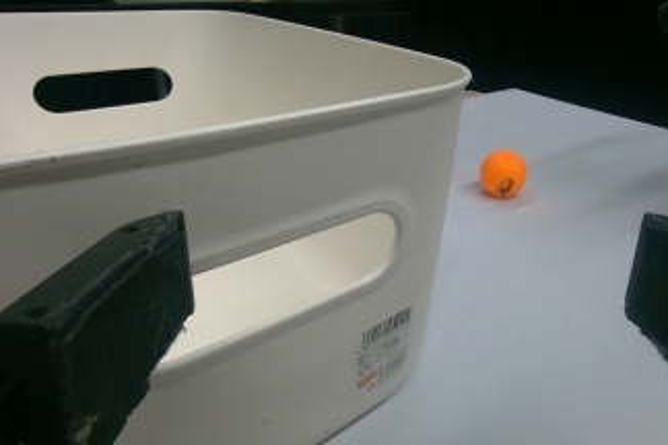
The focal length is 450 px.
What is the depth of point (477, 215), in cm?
37.6
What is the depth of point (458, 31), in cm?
110.7
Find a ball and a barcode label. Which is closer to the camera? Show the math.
Ball: at (504, 174), depth ≈ 38.8 cm
Barcode label: at (384, 347), depth ≈ 19.4 cm
Comparison: 19.4 < 38.8
Closer to the camera: barcode label
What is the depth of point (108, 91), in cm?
104.0
